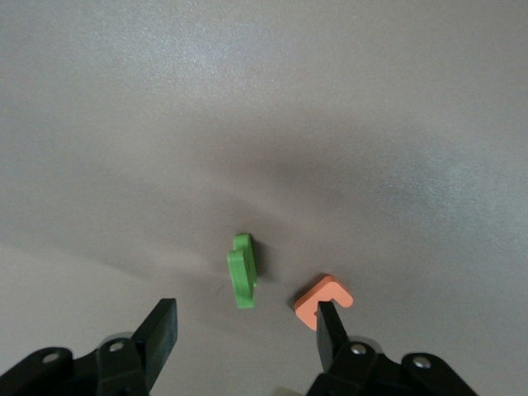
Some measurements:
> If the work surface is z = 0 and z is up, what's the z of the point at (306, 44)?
About 0 millimeters
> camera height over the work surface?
About 170 millimeters
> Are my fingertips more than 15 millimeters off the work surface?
Yes
